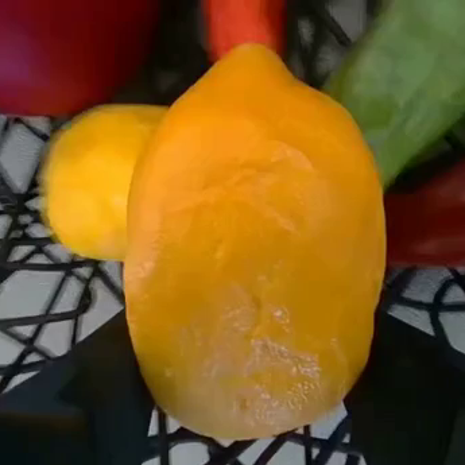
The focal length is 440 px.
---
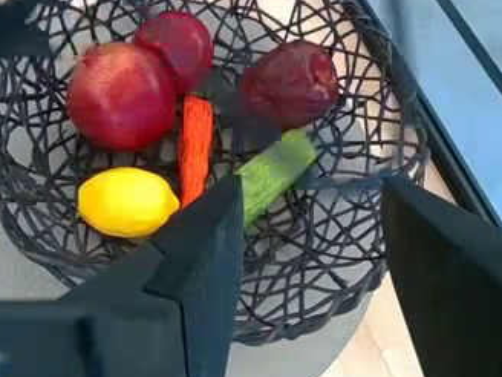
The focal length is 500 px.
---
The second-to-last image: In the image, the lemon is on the left.
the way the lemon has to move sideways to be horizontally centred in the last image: right.
